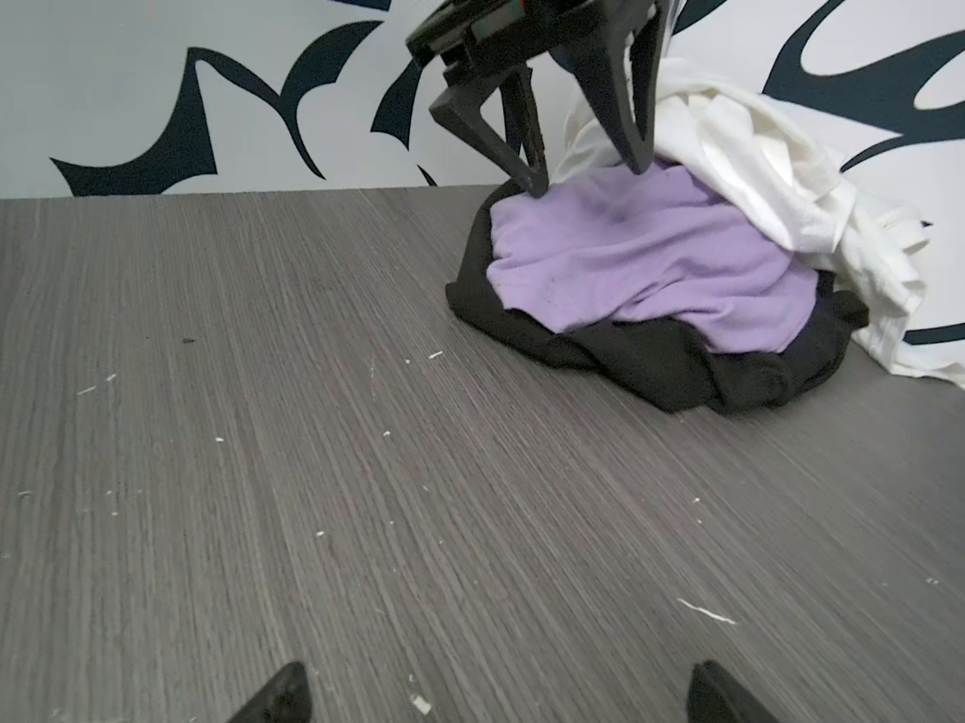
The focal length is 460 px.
If I poke the black cloth at (655, 358) on its left side, will it slide toward the centre of the photo?
no

Suppose the planner flips the frame vertically. Which side, left or right, holds the white cloth at (724, 130)?
right

